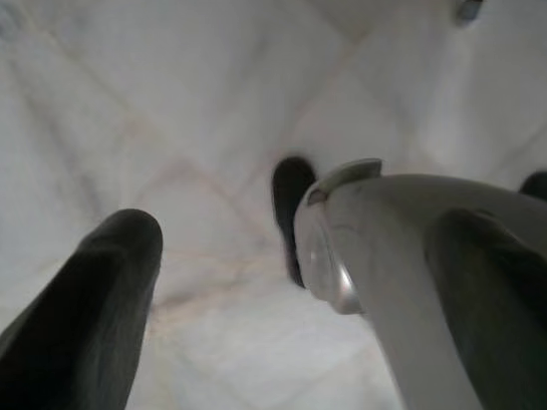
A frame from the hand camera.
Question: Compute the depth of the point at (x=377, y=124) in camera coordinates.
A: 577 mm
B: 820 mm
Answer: A

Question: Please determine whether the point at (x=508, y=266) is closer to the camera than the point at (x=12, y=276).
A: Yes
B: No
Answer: A

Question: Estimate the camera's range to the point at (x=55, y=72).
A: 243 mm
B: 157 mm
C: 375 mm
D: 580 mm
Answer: D

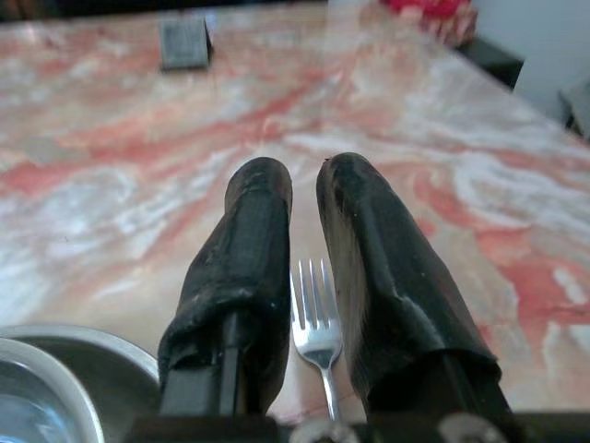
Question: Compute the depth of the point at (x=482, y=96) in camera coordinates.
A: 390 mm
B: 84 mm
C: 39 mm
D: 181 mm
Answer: A

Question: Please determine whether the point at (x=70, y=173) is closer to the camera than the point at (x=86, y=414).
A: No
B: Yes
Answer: A

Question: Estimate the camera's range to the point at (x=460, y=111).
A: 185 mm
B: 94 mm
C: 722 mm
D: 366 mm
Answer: D

